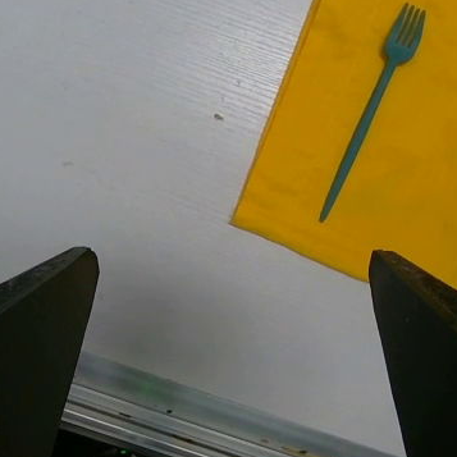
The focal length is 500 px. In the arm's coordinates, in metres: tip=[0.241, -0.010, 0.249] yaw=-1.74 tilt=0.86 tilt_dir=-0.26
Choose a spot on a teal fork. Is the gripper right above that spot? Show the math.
Teal fork: at (407, 30)
Going straight down, the gripper lands at: (214, 216)
Gap right in the image ~ 0.144 m
Gap up in the image ~ 0.139 m
Image right, in the arm's axes = (cos(yaw), sin(yaw)) = (cos(-1.74), sin(-1.74)) = (-0.168, -0.986)
Image up, in the arm's axes = (-sin(yaw), cos(yaw)) = (0.986, -0.168)
Move = gap right * image right + gap up * image up = 0.144 * (-0.168, -0.986) + 0.139 * (0.986, -0.168) = (0.113, -0.165) m
Goal = tip + move = (0.241, -0.010) + (0.113, -0.165) = (0.354, -0.175) m
Length of the move = sqrt(0.113**2 + (-0.165)**2) = 0.200 m
Lined up (within 0.02 m)? 0.200 >= 0.02, so no
